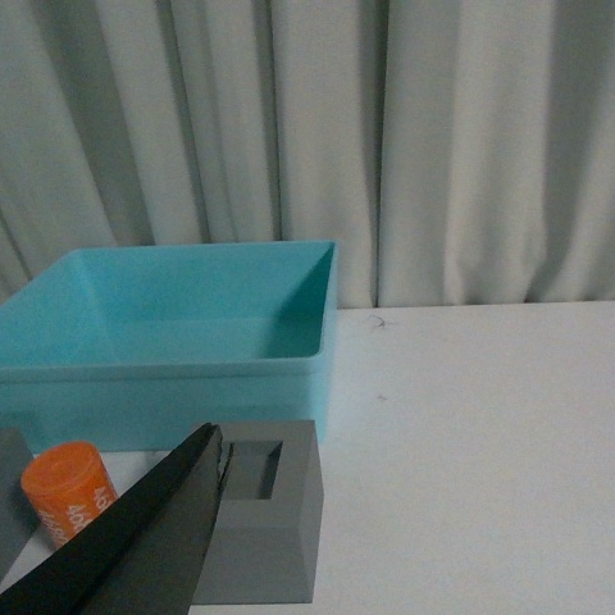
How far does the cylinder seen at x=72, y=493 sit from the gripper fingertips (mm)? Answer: 300 millimeters in a straight line.
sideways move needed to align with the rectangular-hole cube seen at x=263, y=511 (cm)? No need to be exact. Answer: I'd say 7 centimeters to the left.
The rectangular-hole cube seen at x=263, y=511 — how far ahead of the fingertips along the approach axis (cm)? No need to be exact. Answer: 12 centimeters ahead.
